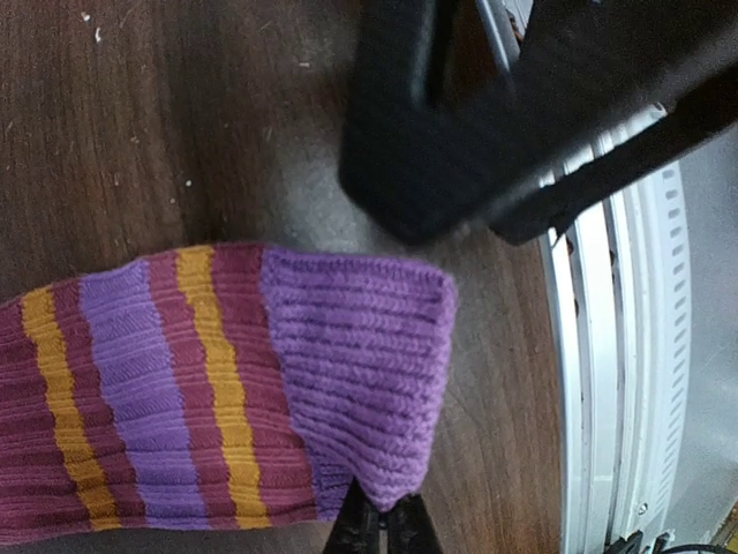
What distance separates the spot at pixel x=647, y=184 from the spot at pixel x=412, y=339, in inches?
approximately 6.9 in
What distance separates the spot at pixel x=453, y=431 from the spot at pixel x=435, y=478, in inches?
approximately 0.8 in
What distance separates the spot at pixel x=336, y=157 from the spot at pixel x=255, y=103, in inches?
approximately 1.2 in
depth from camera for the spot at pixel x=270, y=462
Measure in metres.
approximately 0.099 m
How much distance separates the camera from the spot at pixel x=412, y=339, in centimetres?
approximately 7.1 cm
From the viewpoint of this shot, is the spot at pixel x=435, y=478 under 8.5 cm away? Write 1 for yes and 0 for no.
0
